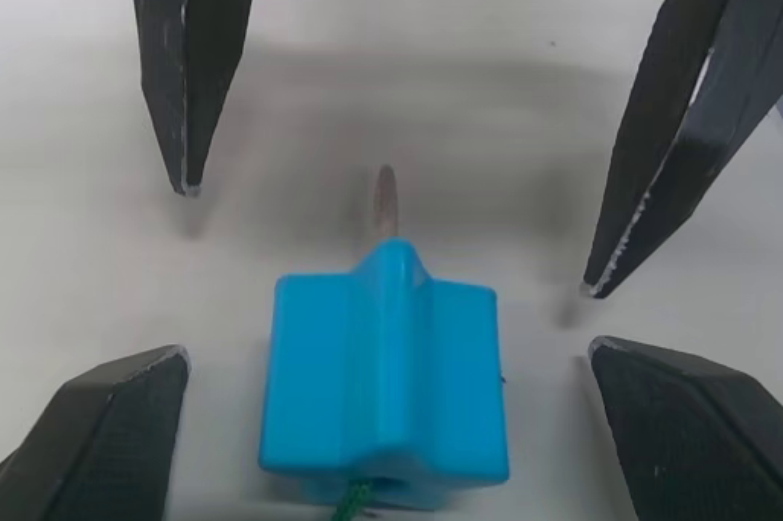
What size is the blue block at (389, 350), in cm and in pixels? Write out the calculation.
Actual size ≈ 3.8 cm
Edges: (382, 501), (395, 238)
Size in pixels = √((395 − 382)² + (501 − 238)²) = 263 px
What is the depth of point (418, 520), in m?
0.091
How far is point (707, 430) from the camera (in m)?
0.069
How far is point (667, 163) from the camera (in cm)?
8.5
